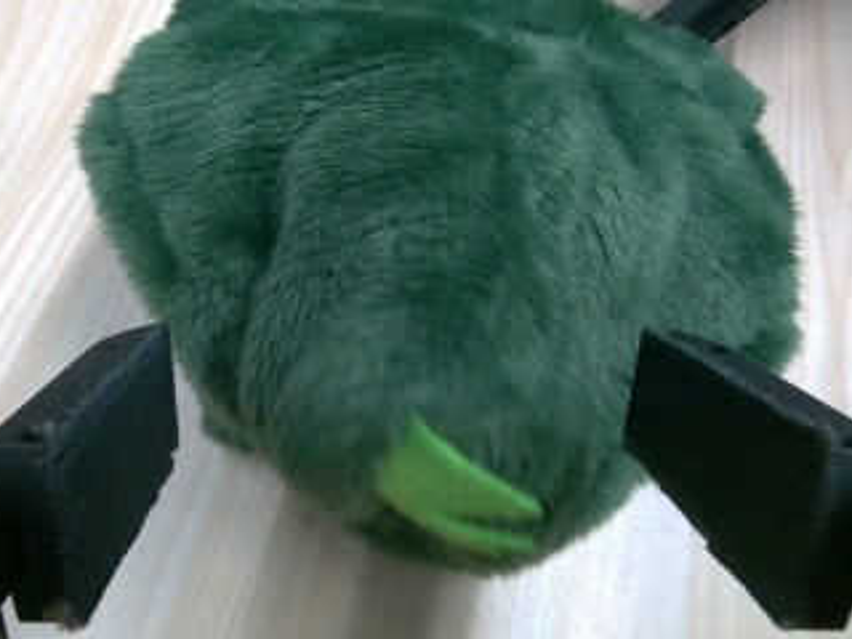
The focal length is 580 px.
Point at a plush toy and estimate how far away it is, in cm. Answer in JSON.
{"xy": [427, 190], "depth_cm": 9.9}
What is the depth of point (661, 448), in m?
0.087
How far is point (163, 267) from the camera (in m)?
0.116
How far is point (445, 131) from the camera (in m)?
0.103
